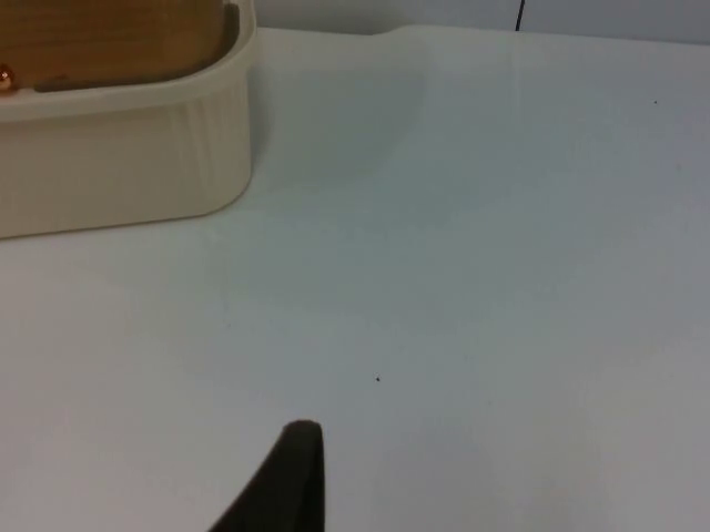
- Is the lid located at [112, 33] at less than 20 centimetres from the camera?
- No.
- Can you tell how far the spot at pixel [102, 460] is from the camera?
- Close to 41.3 centimetres.
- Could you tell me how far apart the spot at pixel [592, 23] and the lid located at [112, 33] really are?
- It comes to 52.0 centimetres.
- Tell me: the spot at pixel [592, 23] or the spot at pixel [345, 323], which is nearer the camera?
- It's the spot at pixel [345, 323].
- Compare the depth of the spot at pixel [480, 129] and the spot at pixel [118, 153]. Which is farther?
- The spot at pixel [480, 129] is further.
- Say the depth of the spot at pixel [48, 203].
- About 50.5 centimetres.
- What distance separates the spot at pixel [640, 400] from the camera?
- Around 44.3 centimetres.
